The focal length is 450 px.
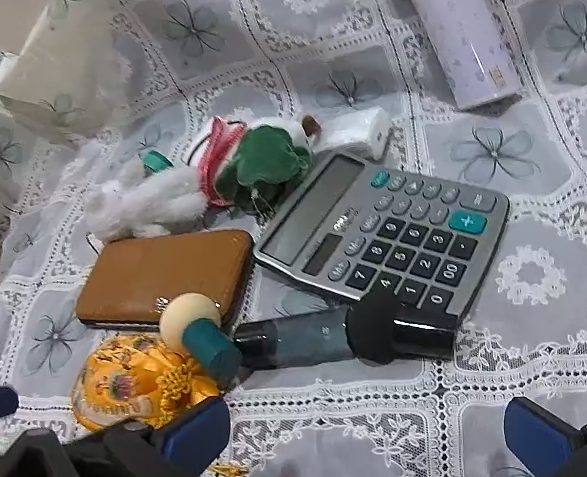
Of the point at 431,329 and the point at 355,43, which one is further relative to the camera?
the point at 355,43

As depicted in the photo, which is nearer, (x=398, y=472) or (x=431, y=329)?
(x=398, y=472)

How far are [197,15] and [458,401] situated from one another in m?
0.416

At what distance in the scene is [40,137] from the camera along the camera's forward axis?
55.5cm

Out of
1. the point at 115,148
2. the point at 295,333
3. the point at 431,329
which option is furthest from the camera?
the point at 115,148

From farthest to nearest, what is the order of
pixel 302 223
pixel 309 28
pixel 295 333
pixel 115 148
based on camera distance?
pixel 115 148, pixel 309 28, pixel 302 223, pixel 295 333

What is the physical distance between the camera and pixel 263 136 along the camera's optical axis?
34.5cm

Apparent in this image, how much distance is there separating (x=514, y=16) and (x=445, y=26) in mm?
74

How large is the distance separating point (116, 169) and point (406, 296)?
1.300ft

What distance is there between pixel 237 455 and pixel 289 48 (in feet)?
1.200

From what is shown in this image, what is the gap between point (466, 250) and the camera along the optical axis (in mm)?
266

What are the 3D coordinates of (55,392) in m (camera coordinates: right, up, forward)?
(-0.194, -0.113, 0.314)

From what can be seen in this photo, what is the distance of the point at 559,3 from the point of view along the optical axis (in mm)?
333

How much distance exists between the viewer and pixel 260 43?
0.432m

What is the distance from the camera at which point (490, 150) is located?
13.21 inches

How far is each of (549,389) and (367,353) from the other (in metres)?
0.098

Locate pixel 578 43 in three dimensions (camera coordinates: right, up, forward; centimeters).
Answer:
(25.4, 19.4, 34.0)

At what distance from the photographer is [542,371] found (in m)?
0.199

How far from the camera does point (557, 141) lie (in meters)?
0.308

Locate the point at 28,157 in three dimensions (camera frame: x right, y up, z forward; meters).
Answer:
(-0.368, 0.119, 0.548)

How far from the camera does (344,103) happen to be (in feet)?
1.517

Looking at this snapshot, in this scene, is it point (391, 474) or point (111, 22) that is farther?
point (111, 22)

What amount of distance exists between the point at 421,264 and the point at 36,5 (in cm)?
56.8
